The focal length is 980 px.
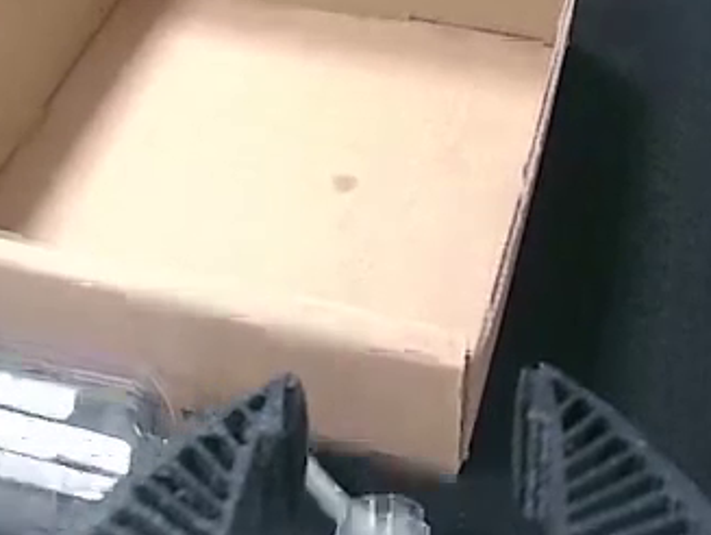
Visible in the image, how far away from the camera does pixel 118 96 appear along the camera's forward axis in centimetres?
28.3

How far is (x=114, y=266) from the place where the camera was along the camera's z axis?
7.47 inches

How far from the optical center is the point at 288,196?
26.0 cm

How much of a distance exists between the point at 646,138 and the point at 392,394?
4.53 inches

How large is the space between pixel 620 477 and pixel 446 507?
110mm

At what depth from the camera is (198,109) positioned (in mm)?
278

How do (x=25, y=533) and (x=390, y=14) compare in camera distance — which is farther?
(x=390, y=14)

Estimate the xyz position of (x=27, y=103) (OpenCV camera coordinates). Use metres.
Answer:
(-0.089, -0.045, 0.270)

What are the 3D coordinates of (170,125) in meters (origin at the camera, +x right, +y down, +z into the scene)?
(-0.051, -0.040, 0.276)

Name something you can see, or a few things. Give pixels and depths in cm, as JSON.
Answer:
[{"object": "cardboard box", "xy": [277, 162], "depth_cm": 26.7}]

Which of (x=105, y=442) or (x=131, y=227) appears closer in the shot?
(x=105, y=442)

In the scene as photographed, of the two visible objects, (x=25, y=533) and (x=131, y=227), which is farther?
(x=131, y=227)

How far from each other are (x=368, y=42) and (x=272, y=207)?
63 mm

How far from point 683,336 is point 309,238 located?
95 millimetres

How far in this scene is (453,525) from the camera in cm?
21.0

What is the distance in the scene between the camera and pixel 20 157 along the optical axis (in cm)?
27.3

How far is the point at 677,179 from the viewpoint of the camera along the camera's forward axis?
0.831ft

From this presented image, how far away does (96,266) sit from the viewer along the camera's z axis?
0.623 feet
